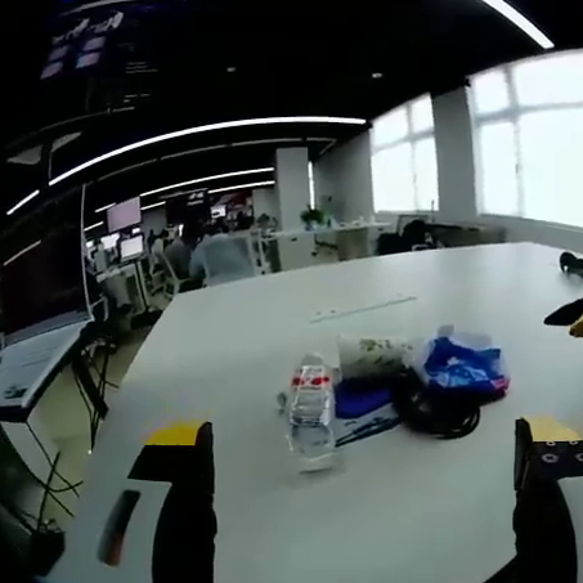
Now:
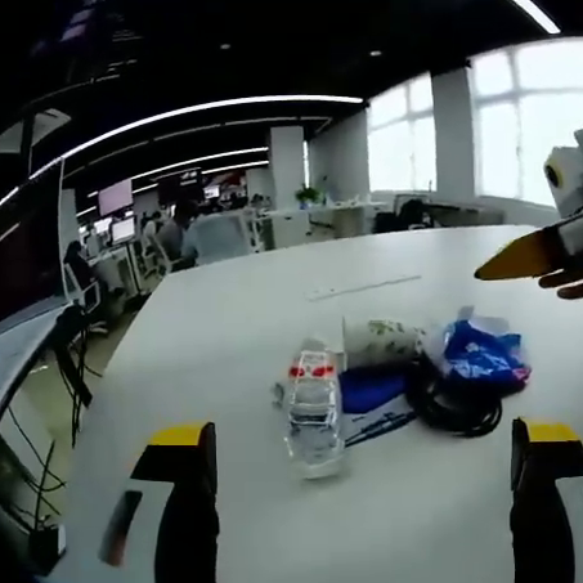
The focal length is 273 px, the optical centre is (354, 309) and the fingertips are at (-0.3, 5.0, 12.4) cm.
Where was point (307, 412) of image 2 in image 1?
[305, 414]
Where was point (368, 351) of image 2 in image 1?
[359, 365]
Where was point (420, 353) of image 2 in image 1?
[407, 366]
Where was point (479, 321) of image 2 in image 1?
[461, 337]
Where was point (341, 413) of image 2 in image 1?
[335, 417]
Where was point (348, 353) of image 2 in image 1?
[342, 366]
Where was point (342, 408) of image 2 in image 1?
[336, 413]
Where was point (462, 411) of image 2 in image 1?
[442, 416]
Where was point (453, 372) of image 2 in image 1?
[433, 382]
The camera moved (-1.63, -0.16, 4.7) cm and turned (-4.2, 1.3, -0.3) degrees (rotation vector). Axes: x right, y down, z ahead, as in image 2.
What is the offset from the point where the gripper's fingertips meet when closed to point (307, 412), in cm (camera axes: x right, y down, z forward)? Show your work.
Match in image 1: (305, 414)
Lens distortion: small
Without the rotation = (305, 414) rotated by (4.2, -1.3, 0.3) degrees = (299, 392)
Shift in y = 392 - 412 = -20 px
Pixels from centre = 392 - 309 = 83 px
Depth = (focal length × move down - pixels from centre × move ahead) / shift = (273 × (-0.16) - 83 × 4.7) / (-20) = (-43.68 - 390.1) / (-20) = -433.78 / (-20) = 21.7 cm
Right of the camera ≈ -4.0 cm
Down from the camera ≈ 8.6 cm
Offset = (right, down, depth) - fingertips = (-4.0, 8.6, 21.7) - (-0.3, 5.0, 12.4) = (-3.7, 3.6, 9.3) cm
If I closed now, would that point be between the fingertips? no
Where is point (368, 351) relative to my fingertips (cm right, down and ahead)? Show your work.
Match in image 1: (359, 365)
Lens distortion: small
Without the rotation = (359, 365) rotated by (4.2, -1.3, 0.3) degrees = (353, 344)
Shift in x = 353 - 368 = -15 px
Pixels from centre = 353 - 354 = -1 px
Depth = (focal length × move right - pixels from centre × move ahead) / shift = (273 × (-1.63) - (-1) × 4.7) / (-15) = (-444.99 - (-4.7)) / (-15) = -440.29 / (-15) = 29.4 cm
Right of the camera = (x - centre x) × depth / focal length = (368 - 354) × 29.4 / 273 = 1.5 cm
Down from the camera = (y - centre y) × depth / focal length = (351 - 309) × 29.4 / 273 = 4.5 cm
Offset = (right, down, depth) - fingertips = (1.5, 4.5, 29.4) - (-0.3, 5.0, 12.4) = (1.8, -0.5, 17.0) cm
If I closed now, would that point be between the fingertips? no
